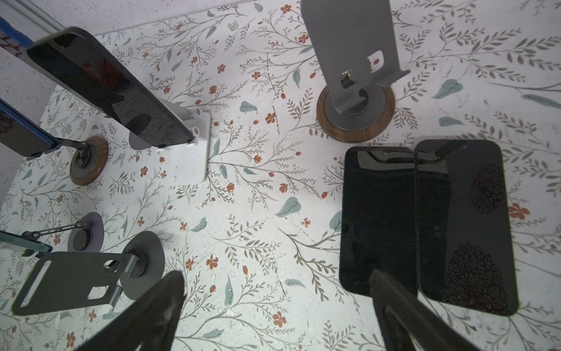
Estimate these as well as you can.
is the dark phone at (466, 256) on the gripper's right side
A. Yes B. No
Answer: A
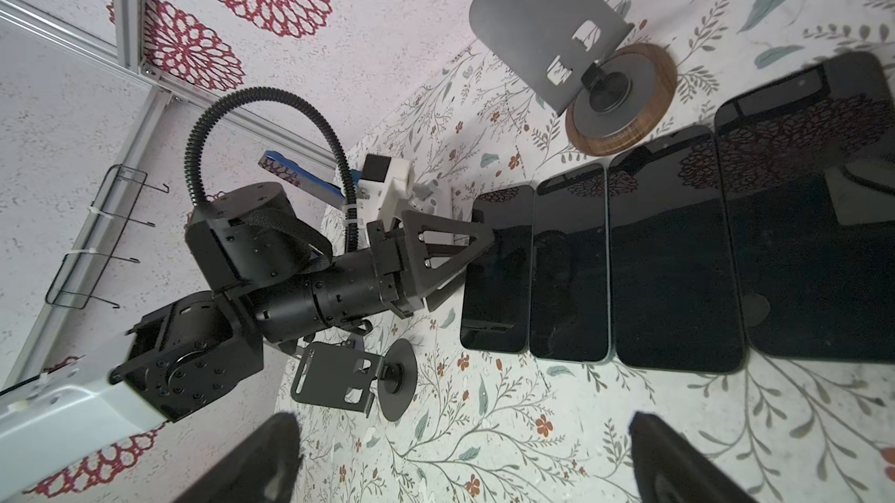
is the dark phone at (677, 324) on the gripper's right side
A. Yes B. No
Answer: A
